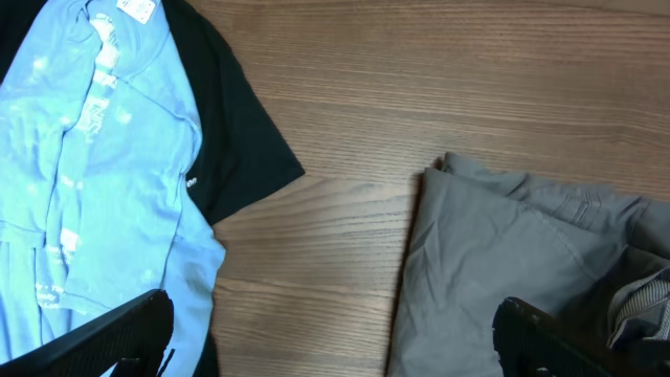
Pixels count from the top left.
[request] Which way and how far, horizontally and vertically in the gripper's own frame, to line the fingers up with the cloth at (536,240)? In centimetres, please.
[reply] The gripper should go 19.7cm to the right and 11.9cm down.
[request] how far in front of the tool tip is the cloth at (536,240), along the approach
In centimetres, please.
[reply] I'd say 20.6cm.
